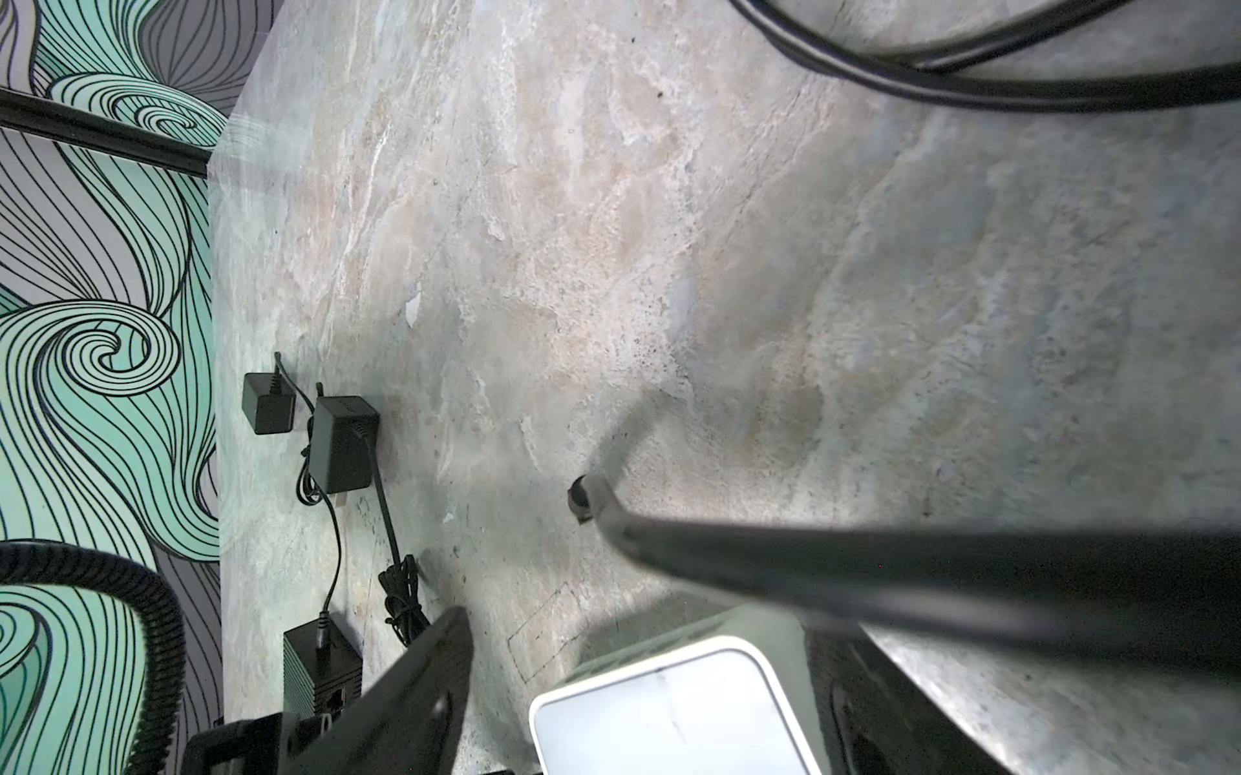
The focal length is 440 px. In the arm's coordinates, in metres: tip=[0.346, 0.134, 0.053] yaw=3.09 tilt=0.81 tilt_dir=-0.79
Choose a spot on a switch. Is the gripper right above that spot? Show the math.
Switch: pixel (671, 711)
Going straight down, the gripper lands at: (730, 564)
Error right in the image: about -0.010 m
Error up in the image: about -0.037 m
Image right, in the arm's axes = (cos(yaw), sin(yaw)) = (cos(3.09), sin(3.09)) = (-0.999, 0.052)
Image up, in the arm's axes = (-sin(yaw), cos(yaw)) = (-0.052, -0.999)
Move = error right * image right + error up * image up = -0.010 * (-0.999, 0.052) + (-0.037) * (-0.052, -0.999) = (0.012, 0.036) m
Target = tip + move = (0.346, 0.134) + (0.012, 0.036) = (0.358, 0.170) m
Length of the move = sqrt(0.012^2 + 0.036^2) = 0.038 m
Lined up (within 0.02 m)? 0.038 >= 0.02, so no
